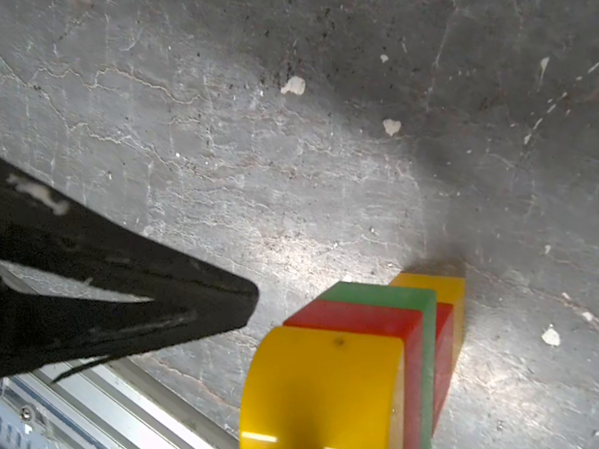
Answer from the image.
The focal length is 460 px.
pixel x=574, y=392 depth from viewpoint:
182mm.
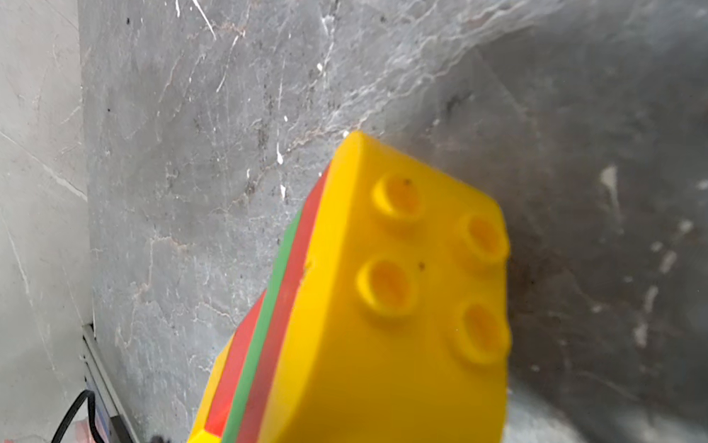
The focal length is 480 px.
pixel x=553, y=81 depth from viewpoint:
101mm.
